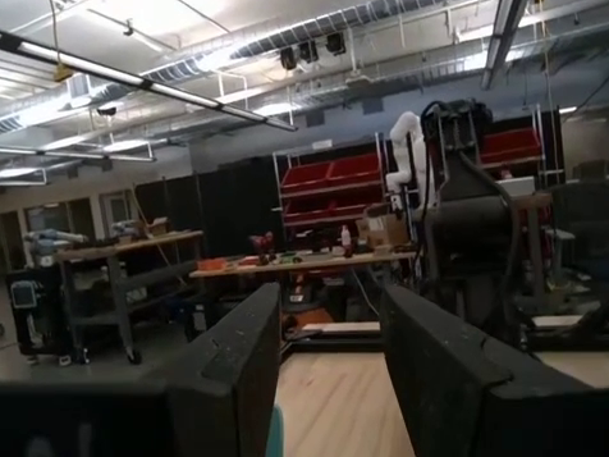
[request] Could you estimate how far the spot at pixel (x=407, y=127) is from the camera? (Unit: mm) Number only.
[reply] 2883
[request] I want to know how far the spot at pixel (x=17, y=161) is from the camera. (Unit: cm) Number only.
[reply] 540.4
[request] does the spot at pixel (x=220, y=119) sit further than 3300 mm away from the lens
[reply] Yes.
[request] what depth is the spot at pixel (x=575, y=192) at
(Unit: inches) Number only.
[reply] 125.5
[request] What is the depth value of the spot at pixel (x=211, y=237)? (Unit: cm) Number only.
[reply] 473.5
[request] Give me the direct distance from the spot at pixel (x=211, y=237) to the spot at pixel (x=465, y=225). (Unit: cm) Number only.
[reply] 448.6
